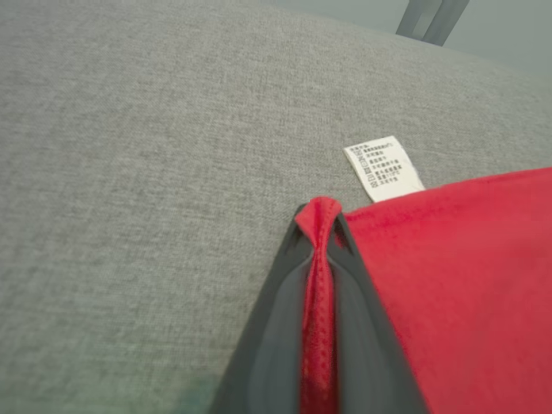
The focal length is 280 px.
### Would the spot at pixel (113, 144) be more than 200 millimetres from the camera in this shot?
No.

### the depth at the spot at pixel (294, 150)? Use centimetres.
Estimated at 11.2 centimetres.

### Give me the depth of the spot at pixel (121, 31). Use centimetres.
Roughly 14.3 centimetres.

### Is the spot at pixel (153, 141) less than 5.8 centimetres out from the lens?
No.

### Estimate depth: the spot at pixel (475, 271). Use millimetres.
Around 90 millimetres.

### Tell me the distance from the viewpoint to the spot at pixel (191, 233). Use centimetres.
I'd estimate 9.0 centimetres.

